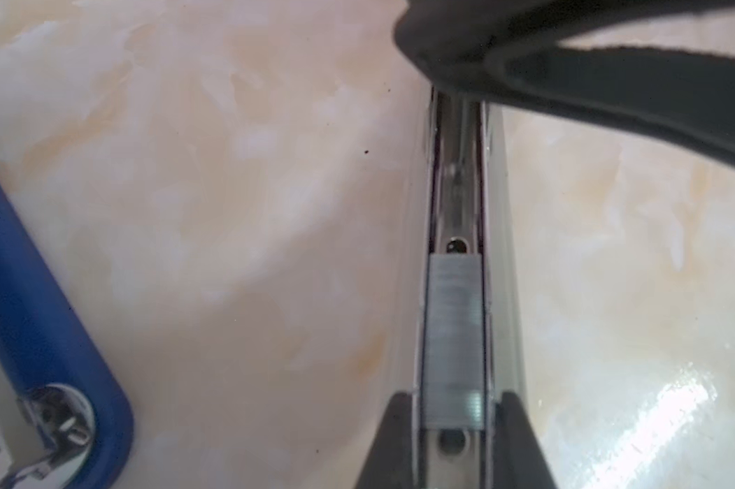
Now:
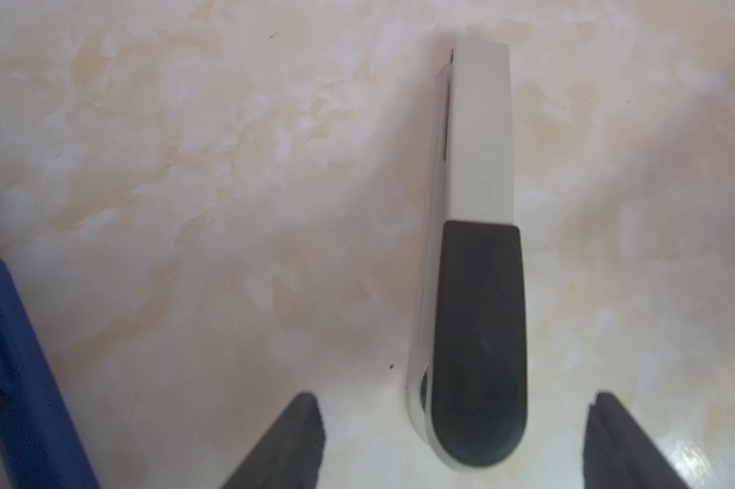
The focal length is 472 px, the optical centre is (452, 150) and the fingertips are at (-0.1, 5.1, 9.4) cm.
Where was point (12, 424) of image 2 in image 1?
out of view
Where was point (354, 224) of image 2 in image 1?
[316, 23]
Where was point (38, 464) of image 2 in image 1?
out of view
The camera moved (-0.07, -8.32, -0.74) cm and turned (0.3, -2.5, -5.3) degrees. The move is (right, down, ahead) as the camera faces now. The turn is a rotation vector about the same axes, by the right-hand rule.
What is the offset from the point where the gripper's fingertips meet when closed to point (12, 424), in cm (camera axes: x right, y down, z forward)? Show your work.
In image 1: out of view, so can't triangulate
Depth ≈ 16.4 cm
Right of the camera ≈ -15.3 cm
Down from the camera ≈ 9.0 cm
From the fingertips = (right, down, depth) - fingertips = (-15.3, 9.0, 16.4) - (-0.1, 5.1, 9.4) = (-15.2, 3.9, 7.0) cm
Would the fingertips close on that exact spot? no
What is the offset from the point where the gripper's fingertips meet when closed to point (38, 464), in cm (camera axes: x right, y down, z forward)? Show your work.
In image 1: out of view, so can't triangulate
Depth ≈ 16.3 cm
Right of the camera ≈ -14.3 cm
Down from the camera ≈ 10.2 cm
From the fingertips = (right, down, depth) - fingertips = (-14.3, 10.2, 16.3) - (-0.1, 5.1, 9.4) = (-14.2, 5.1, 6.9) cm
Would the fingertips close on that exact spot? no
